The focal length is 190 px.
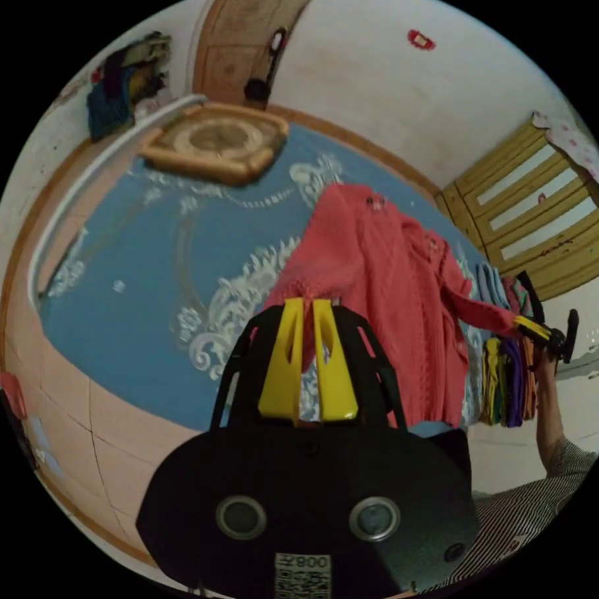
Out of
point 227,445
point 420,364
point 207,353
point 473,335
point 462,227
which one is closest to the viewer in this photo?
point 227,445

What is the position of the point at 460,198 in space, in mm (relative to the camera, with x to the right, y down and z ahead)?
(2127, -1390, 1683)

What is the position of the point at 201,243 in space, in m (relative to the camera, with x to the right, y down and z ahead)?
(-0.201, -0.116, 0.344)

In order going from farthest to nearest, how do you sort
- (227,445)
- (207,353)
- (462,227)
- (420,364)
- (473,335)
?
(462,227)
(473,335)
(420,364)
(207,353)
(227,445)

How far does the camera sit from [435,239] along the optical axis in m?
0.560

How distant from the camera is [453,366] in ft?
1.454

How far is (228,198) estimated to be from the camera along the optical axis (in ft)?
1.275

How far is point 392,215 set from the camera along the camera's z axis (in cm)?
50.0

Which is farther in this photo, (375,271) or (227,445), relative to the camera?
(375,271)

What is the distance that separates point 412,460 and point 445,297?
0.640 meters

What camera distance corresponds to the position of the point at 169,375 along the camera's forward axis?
25.1 cm

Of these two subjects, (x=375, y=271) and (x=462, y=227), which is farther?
(x=462, y=227)

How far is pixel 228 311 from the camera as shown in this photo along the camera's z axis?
0.333 metres

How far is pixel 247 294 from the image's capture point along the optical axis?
353 millimetres

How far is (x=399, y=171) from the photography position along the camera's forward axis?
6.403 ft

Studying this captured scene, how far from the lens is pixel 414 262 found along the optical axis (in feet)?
1.621

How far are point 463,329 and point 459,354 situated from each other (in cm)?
14.8

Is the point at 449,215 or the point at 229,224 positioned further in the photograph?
the point at 449,215

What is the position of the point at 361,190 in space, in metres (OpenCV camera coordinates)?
(0.182, -0.329, 0.485)

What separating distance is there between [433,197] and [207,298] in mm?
3282

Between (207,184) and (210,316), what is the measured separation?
1.070 ft

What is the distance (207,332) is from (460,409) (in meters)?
0.798

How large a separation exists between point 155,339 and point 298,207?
424 millimetres
